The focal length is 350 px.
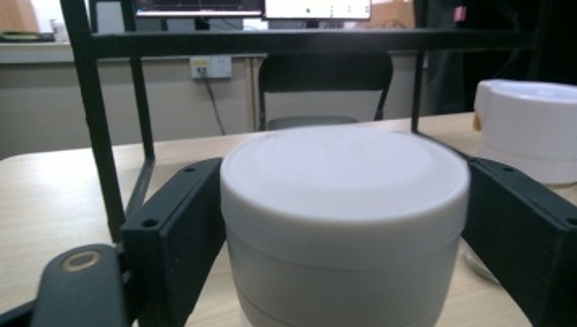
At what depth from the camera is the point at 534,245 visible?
69 mm

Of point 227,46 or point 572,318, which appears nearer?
point 572,318

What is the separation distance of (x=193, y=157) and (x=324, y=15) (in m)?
1.548

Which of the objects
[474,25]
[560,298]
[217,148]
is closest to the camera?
[560,298]

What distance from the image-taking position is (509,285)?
0.076 m

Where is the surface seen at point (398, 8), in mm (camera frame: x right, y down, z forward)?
(1141, -1601, 3534)

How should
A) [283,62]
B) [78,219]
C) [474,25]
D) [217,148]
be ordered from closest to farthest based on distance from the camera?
[78,219] < [217,148] < [283,62] < [474,25]

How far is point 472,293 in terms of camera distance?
0.226m

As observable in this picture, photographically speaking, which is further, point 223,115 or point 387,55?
point 223,115

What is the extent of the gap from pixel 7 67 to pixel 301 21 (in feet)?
4.046

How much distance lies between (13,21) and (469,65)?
3.696 m

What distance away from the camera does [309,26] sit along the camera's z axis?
1872 millimetres

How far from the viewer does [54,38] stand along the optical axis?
1.392 metres

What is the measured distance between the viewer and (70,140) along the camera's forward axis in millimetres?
1374

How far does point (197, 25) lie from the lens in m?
1.767

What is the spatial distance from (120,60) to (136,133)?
0.281 meters

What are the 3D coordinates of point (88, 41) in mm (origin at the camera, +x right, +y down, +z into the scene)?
(-116, -71, 207)

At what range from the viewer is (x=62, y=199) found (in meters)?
0.365

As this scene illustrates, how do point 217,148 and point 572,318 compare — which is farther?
point 217,148

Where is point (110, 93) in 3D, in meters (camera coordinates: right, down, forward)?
(-0.673, -0.268, 1.361)

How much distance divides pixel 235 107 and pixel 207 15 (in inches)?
21.02

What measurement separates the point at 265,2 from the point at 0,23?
2.808 metres

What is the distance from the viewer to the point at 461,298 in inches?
8.77
